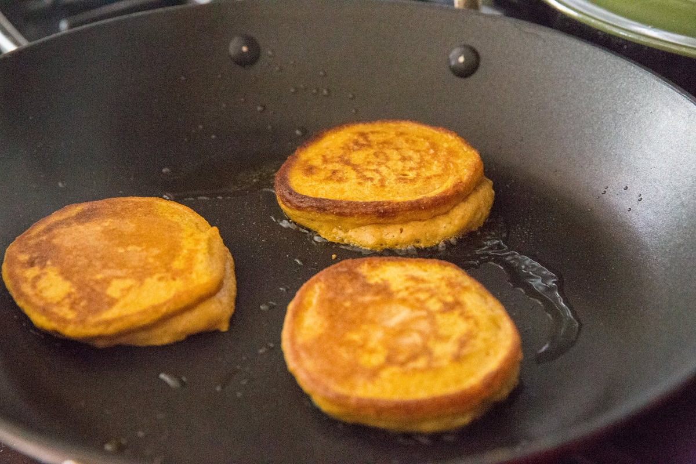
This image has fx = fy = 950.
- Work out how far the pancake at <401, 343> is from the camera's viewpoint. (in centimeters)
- 34.9 centimeters
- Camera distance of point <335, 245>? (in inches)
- 16.9 inches
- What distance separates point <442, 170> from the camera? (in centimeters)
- 44.5 centimeters
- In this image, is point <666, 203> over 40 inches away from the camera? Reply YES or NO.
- NO
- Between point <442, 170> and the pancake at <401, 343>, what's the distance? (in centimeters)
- 12.1 centimeters
